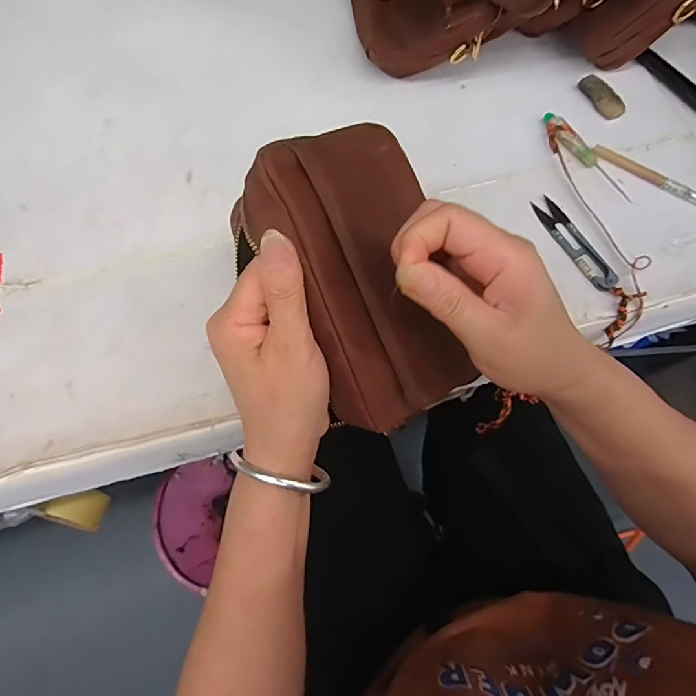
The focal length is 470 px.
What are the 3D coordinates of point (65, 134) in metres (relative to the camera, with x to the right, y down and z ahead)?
(-0.273, -0.207, 0.457)

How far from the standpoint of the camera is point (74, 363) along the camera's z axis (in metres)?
0.373

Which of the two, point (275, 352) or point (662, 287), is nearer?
point (275, 352)

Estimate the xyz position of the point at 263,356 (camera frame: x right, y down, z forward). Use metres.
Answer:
(-0.044, 0.005, 0.244)

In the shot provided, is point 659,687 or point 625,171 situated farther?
point 625,171

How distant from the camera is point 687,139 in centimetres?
46.3

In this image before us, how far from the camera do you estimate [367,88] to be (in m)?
0.477

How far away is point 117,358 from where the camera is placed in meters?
0.374

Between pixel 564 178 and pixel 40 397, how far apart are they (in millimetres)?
483

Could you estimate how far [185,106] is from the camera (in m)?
0.474

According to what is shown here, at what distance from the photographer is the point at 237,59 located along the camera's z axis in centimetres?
50.4

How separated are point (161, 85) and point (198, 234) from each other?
7.47 inches

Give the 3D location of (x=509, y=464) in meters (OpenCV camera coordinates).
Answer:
(0.182, 0.131, 0.531)

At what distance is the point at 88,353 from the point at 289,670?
272 millimetres

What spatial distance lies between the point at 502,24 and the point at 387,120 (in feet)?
0.441

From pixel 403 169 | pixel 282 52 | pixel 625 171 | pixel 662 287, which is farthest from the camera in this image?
pixel 282 52

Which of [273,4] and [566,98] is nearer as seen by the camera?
[566,98]

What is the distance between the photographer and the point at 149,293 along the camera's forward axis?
0.396 metres

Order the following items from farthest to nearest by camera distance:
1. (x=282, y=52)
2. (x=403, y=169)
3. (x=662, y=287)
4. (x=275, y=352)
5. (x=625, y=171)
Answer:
(x=282, y=52)
(x=625, y=171)
(x=662, y=287)
(x=403, y=169)
(x=275, y=352)

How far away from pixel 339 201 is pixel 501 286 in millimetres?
104

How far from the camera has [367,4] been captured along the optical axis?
0.482m

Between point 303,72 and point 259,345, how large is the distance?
0.378m

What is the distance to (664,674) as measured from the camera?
0.813 feet
